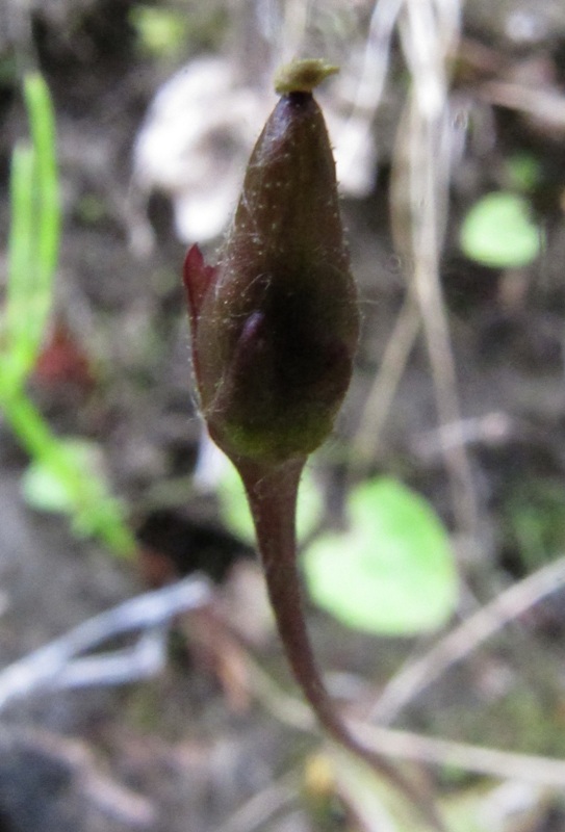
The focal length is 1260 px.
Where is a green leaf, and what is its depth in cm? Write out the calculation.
Location: (385, 565)
Endpoints: (368, 482), (400, 633)
Size in pixels = √((400 − 368)² + (633 − 482)²) = 154 px
Real size ≈ 1.0 cm
Depth = focal length × real size / size in pixels = 1260 × 1.0 / 154 = 8.2 cm
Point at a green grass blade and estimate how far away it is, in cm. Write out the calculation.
Location: (45, 179)
Endpoints: (36, 73), (47, 312)
Size in pixels = √((47 − 36)² + (312 − 73)²) = 239 px
Real size ≈ 1.4 cm
Depth = focal length × real size / size in pixels = 1260 × 1.4 / 239 = 7.4 cm
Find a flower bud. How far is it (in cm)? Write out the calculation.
Location: (278, 295)
Endpoints: (259, 461), (300, 65)
Size in pixels = √((300 − 259)² + (461 − 65)²) = 398 px
Real size ≈ 1.4 cm
Depth = focal length × real size / size in pixels = 1260 × 1.4 / 398 = 4.4 cm
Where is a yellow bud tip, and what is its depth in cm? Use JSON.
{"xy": [302, 75], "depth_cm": 4.1}
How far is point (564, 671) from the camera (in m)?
0.08
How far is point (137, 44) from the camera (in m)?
0.10
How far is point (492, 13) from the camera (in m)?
0.09
